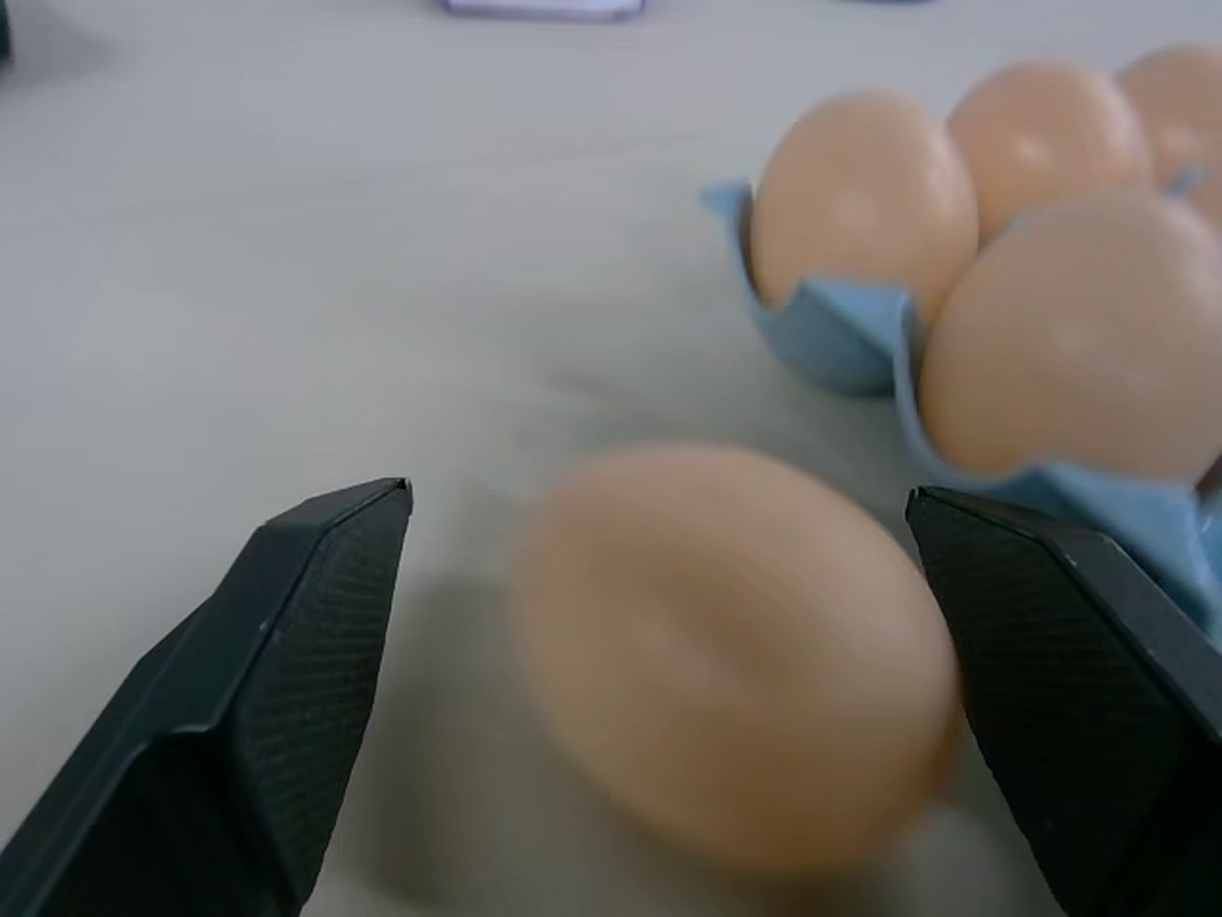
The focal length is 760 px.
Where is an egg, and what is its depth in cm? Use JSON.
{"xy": [736, 652], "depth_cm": 6.9}
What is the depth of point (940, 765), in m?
0.07
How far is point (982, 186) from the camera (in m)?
0.13
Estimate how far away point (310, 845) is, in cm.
6.7
